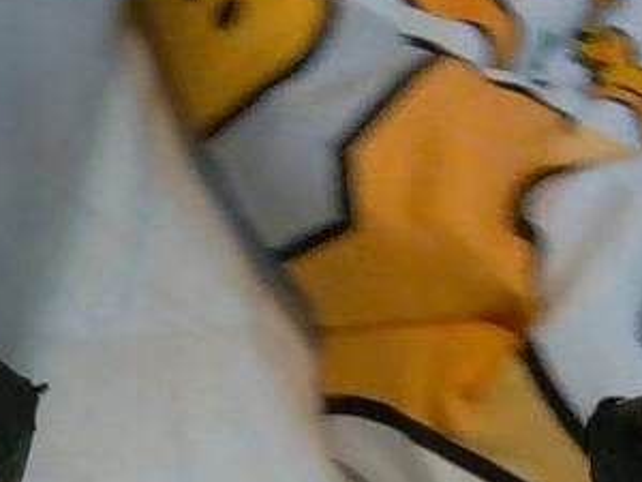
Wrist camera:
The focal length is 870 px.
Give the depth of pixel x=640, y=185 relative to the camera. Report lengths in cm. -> 26.3 centimetres
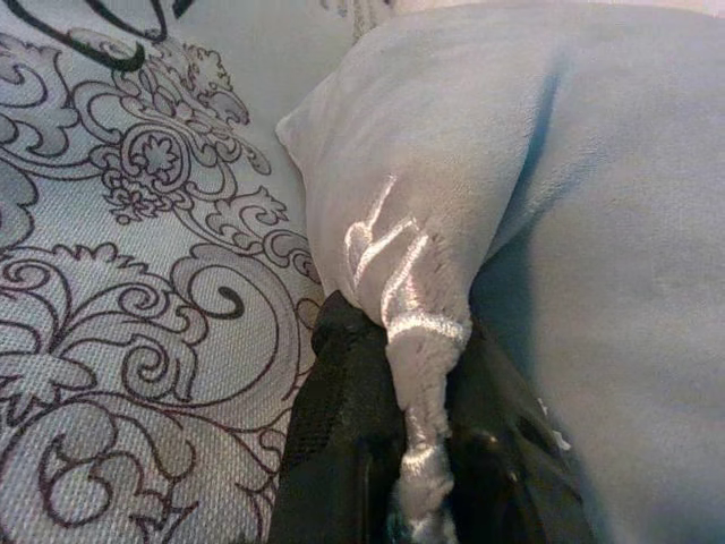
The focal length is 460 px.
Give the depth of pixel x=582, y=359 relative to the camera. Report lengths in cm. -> 9.4 centimetres
